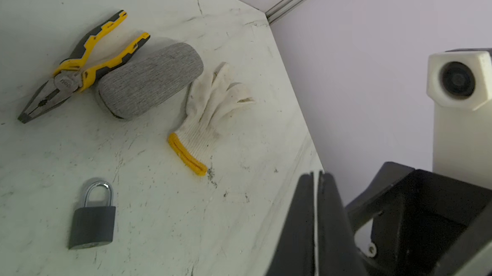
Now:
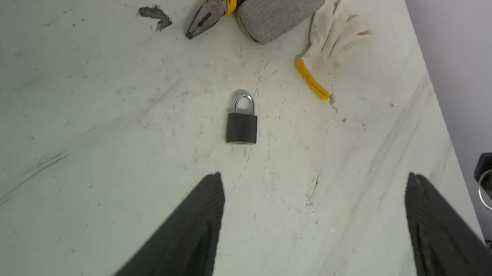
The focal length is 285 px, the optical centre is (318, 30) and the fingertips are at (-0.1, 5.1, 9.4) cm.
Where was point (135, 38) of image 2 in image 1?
out of view
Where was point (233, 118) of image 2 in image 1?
[81, 215]
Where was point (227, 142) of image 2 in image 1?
[69, 249]
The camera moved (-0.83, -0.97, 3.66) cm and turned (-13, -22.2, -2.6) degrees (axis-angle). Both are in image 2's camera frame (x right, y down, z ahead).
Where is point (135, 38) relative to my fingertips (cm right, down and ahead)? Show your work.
Same point in image 1: out of view, so can't triangulate
Estimated depth ≈ 27.3 cm
Right of the camera = (x − centre x) × depth / focal length = (135 − 318) × 27.3 / 285 = -17.5 cm
Down from the camera = (y − centre y) × depth / focal length = (38 − 30) × 27.3 / 285 = 0.8 cm
Offset = (right, down, depth) − fingertips = (-17.5, 0.8, 27.3) − (-0.1, 5.1, 9.4) = (-17.4, -4.3, 17.9) cm
Between the fingers? no
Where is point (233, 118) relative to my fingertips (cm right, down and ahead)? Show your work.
Same point in image 1: (81, 215)
Lens distortion: small, but non-square pixels can throw off triangulation
Estimated depth ≈ 30.0 cm
Right of the camera ≈ -9.0 cm
Down from the camera ≈ 8.7 cm
Offset = (right, down, depth) − fingertips = (-9.0, 8.7, 30.0) − (-0.1, 5.1, 9.4) = (-8.9, 3.6, 20.6) cm
Between the fingers? no
